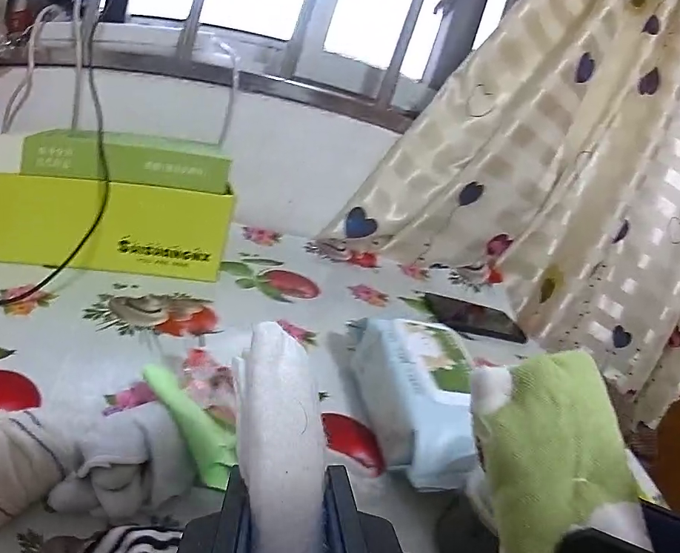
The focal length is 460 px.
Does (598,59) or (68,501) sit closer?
(68,501)

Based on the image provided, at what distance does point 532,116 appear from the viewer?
0.577m

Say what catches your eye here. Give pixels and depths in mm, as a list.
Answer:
- yellow box (33, 218): 367 mm

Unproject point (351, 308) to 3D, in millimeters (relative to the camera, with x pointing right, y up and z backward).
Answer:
(13, -37, -521)

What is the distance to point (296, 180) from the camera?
0.639 metres

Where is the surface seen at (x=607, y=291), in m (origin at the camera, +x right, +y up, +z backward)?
(0.562, -0.005, -0.839)

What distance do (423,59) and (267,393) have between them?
761 mm

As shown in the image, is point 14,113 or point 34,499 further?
point 14,113

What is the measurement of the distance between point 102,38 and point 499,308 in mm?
710

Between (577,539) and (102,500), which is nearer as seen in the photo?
(577,539)

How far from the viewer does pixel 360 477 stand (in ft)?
0.940

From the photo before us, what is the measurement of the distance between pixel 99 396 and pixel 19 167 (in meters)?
0.246

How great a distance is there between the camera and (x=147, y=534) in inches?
6.40

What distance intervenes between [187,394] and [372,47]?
24.32 inches

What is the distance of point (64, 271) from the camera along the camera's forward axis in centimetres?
39.2

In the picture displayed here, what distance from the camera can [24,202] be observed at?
1.170 feet

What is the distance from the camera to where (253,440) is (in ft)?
0.331

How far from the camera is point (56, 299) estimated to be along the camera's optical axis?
0.349 meters
